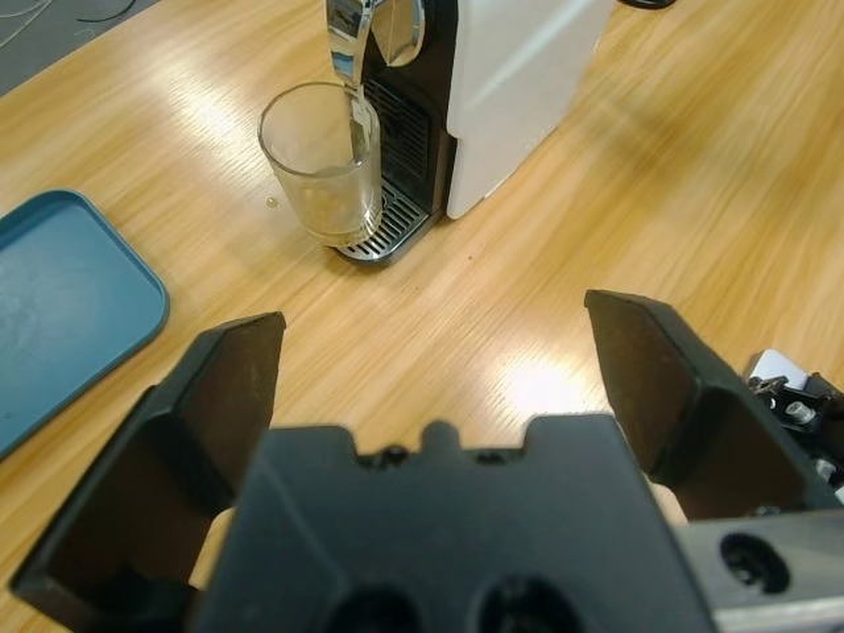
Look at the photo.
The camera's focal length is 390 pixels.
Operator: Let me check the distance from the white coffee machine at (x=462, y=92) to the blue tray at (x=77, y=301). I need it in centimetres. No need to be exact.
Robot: 32 cm.
